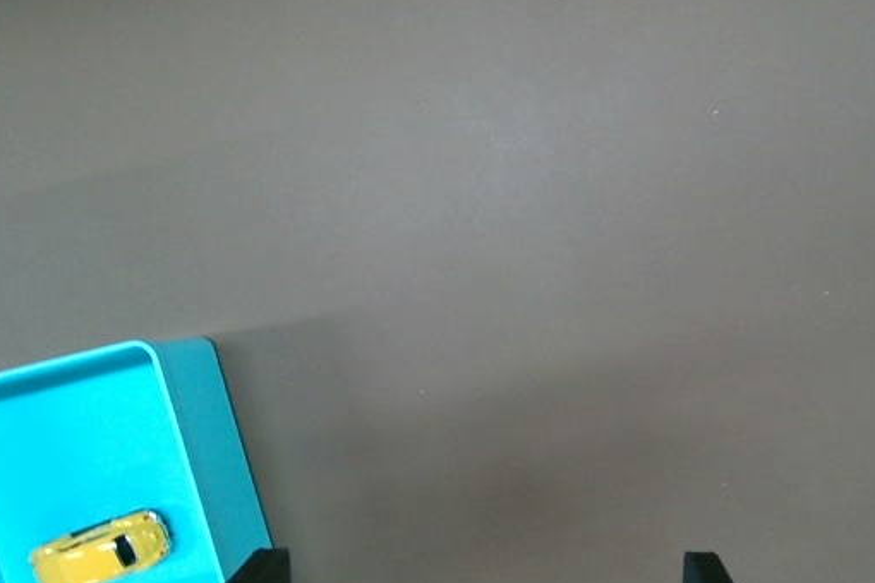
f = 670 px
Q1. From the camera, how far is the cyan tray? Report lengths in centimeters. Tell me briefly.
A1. Somewhere near 54.2 cm.

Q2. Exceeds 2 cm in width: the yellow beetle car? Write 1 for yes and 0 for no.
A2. 1

